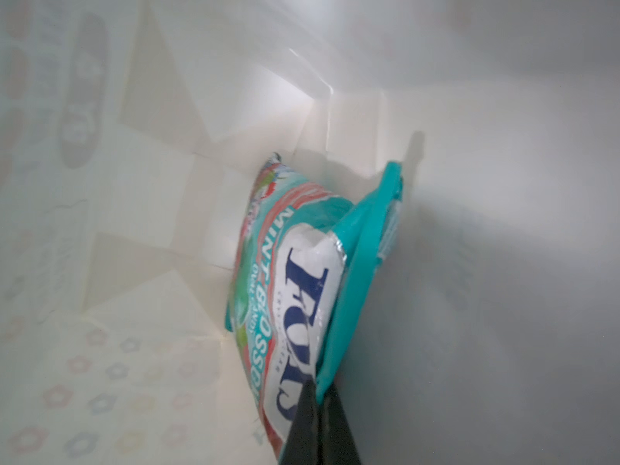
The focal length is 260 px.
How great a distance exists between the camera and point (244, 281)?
0.398ft

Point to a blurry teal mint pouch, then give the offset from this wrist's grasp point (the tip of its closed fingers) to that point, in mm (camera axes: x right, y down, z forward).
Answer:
[291, 290], offset (-7, -36, -4)

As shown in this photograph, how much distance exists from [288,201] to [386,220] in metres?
0.044

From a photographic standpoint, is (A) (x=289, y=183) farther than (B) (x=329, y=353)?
Yes

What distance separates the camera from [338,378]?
0.427 feet

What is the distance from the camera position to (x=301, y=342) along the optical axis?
0.086 metres

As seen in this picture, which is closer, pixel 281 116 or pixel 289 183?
pixel 289 183

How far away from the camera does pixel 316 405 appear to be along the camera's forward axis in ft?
0.253

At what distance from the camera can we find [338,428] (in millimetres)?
68

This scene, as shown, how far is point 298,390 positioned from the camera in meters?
0.087

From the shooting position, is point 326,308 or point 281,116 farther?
point 281,116

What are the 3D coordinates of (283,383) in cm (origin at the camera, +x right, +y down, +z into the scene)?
(-0.9, 5.0, 9.1)

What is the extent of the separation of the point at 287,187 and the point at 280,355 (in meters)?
0.063

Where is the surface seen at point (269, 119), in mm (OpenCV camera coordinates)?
(-28, -74, 188)

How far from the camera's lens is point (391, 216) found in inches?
3.12

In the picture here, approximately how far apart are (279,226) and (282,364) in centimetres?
4.7

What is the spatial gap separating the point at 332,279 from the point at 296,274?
1.3 centimetres

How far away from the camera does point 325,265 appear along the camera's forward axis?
0.079m
